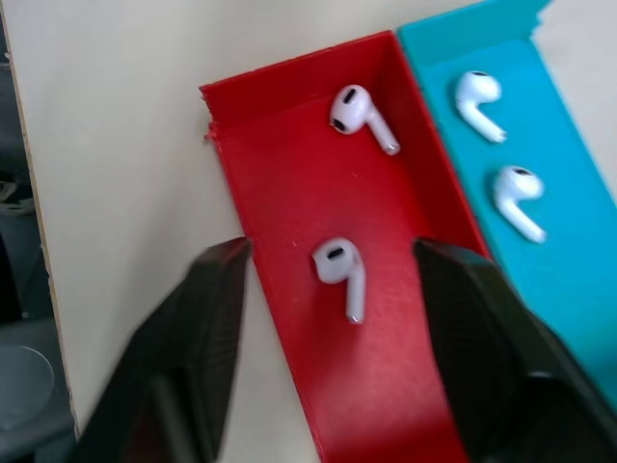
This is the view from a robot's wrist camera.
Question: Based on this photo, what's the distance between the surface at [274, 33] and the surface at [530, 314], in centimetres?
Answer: 17.6

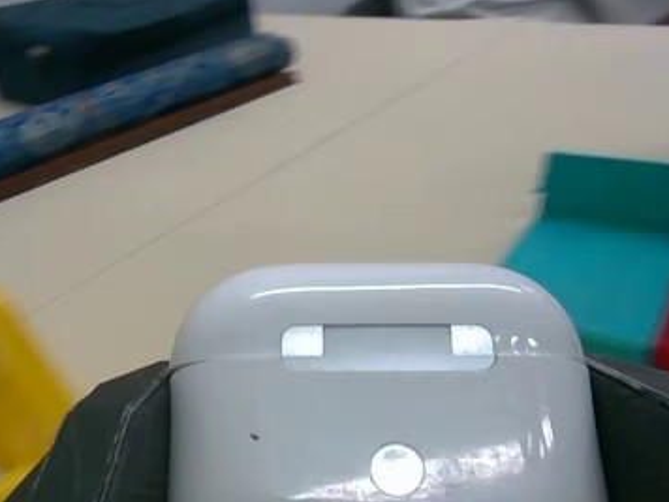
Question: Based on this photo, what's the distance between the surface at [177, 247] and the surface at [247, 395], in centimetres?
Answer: 33.6

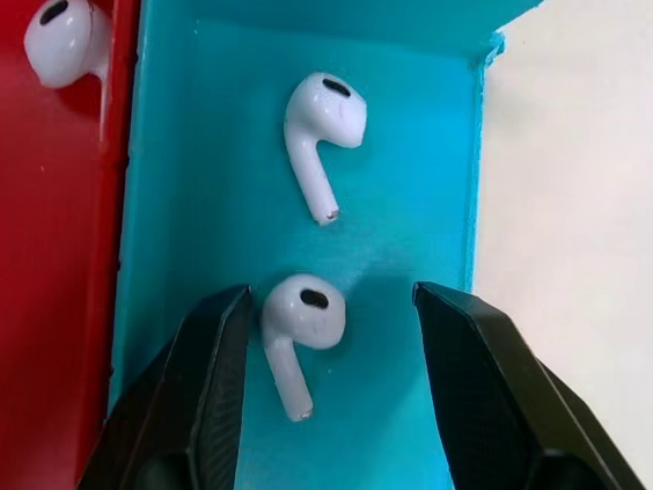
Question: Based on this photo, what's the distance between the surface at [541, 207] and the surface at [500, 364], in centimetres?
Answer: 7.4

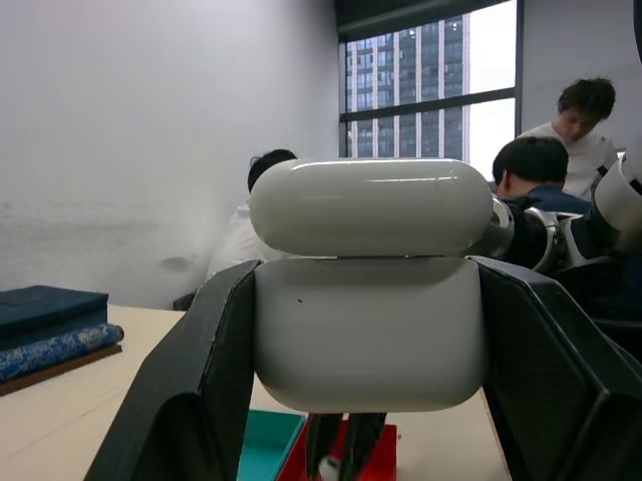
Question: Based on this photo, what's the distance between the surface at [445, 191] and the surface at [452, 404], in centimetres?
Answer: 4.4

